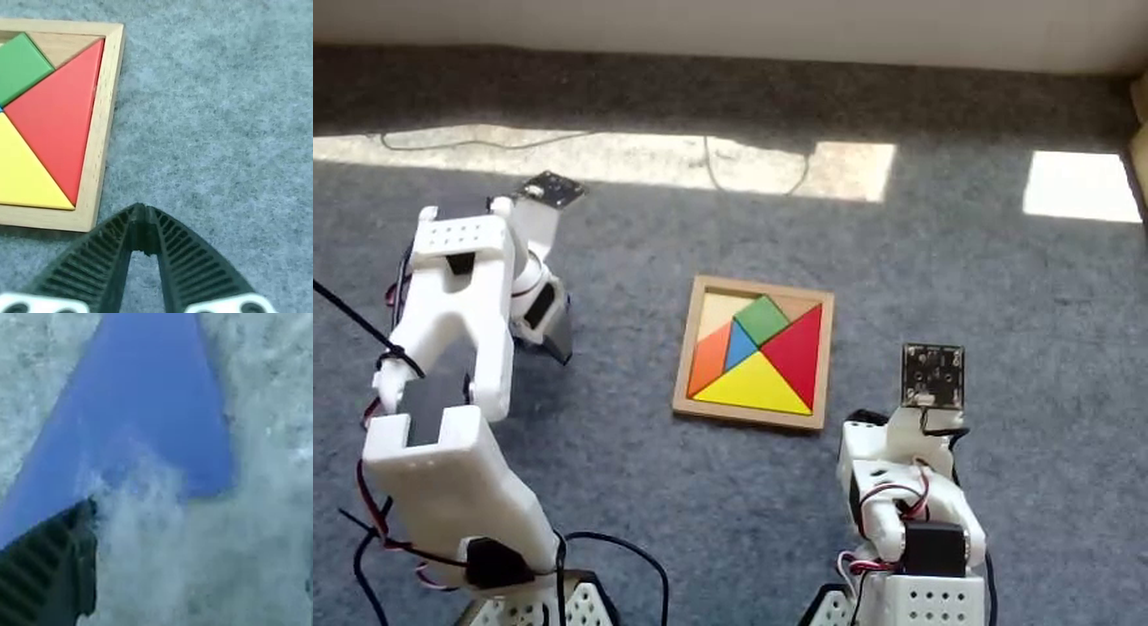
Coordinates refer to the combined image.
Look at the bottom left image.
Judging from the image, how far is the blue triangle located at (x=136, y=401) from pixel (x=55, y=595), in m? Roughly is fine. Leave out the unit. 0.03
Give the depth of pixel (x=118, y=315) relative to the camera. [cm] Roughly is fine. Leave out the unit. 11
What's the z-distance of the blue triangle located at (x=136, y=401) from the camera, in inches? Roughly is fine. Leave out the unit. 5
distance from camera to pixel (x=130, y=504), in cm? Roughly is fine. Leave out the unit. 13
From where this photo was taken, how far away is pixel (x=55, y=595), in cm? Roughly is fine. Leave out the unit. 11
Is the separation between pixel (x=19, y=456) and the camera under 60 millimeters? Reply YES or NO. NO
